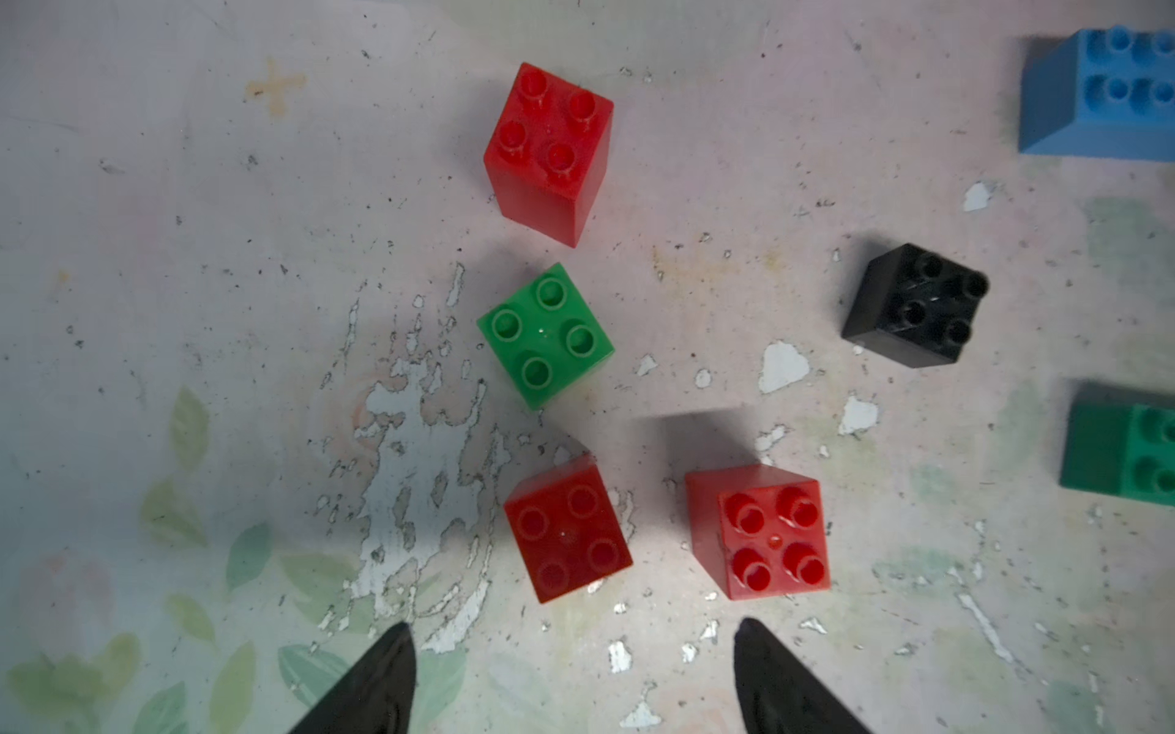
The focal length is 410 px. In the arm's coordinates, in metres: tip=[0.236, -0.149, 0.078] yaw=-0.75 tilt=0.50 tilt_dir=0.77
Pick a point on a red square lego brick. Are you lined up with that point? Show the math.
Red square lego brick: pixel (560, 513)
Where the gripper would land: (572, 572)
Error right in the image ≈ -0.004 m
Error up in the image ≈ 0.017 m
Image right, in the arm's axes = (cos(yaw), sin(yaw)) = (cos(-0.75), sin(-0.75)) = (0.732, -0.682)
Image up, in the arm's axes = (-sin(yaw), cos(yaw)) = (0.682, 0.732)
Move = error right · image right + error up · image up = -0.004 · (0.732, -0.682) + 0.017 · (0.682, 0.732) = (0.009, 0.015) m
New position = tip + move = (0.236, -0.149) + (0.009, 0.015) = (0.245, -0.134) m
Length of the move = √(0.009² + 0.015²) = 0.017 m
Lined up (within 0.02 m)? 0.017 < 0.02, so yes
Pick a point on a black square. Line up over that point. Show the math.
Black square: pixel (920, 296)
Where the gripper would land: (572, 572)
Error right in the image ≈ 0.123 m
Error up in the image ≈ 0.083 m
Image right, in the arm's axes = (cos(yaw), sin(yaw)) = (cos(-0.75), sin(-0.75)) = (0.732, -0.682)
Image up, in the arm's axes = (-sin(yaw), cos(yaw)) = (0.682, 0.732)
Move = error right · image right + error up · image up = 0.123 · (0.732, -0.682) + 0.083 · (0.682, 0.732) = (0.147, -0.023) m
New position = tip + move = (0.236, -0.149) + (0.147, -0.023) = (0.383, -0.172) m
Length of the move = √(0.147² + (-0.023)²) = 0.149 m
Lined up before moving (within 0.02 m)? 0.149 ≥ 0.02, so no
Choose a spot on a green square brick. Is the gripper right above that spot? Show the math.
Green square brick: pixel (544, 334)
Where the gripper would land: (572, 572)
Error right in the image ≈ -0.008 m
Error up in the image ≈ 0.068 m
Image right, in the arm's axes = (cos(yaw), sin(yaw)) = (cos(-0.75), sin(-0.75)) = (0.732, -0.682)
Image up, in the arm's axes = (-sin(yaw), cos(yaw)) = (0.682, 0.732)
Move = error right · image right + error up · image up = -0.008 · (0.732, -0.682) + 0.068 · (0.682, 0.732) = (0.041, 0.055) m
New position = tip + move = (0.236, -0.149) + (0.041, 0.055) = (0.277, -0.094) m
Length of the move = √(0.041² + 0.055²) = 0.069 m
Lined up (within 0.02 m)? 0.069 ≥ 0.02, so no
